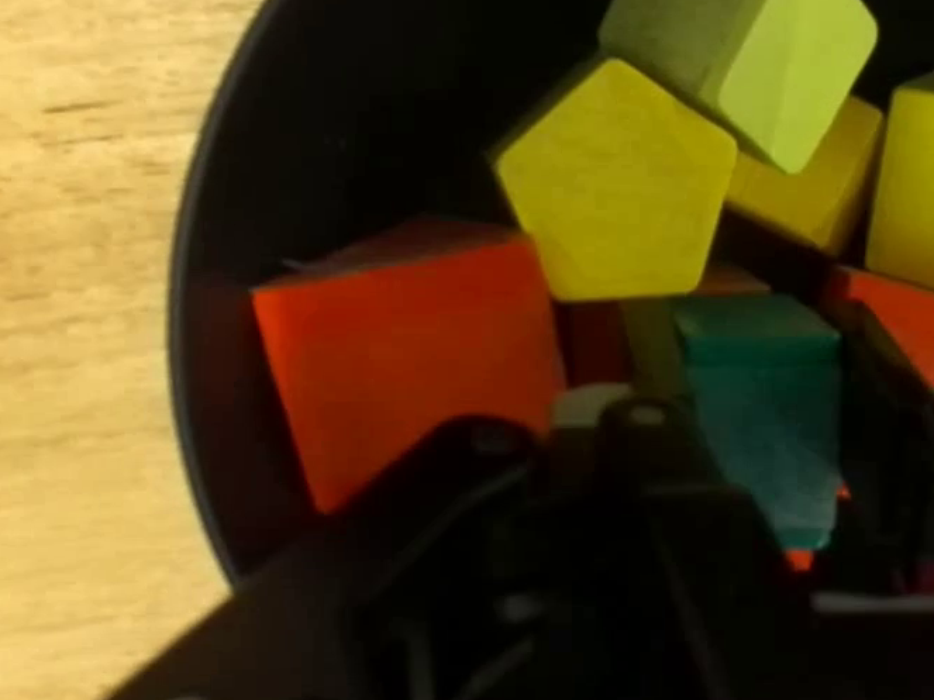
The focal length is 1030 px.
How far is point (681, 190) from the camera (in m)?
0.167
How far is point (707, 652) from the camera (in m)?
0.079
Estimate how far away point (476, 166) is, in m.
0.203
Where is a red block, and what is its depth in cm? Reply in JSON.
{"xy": [406, 331], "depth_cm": 16.2}
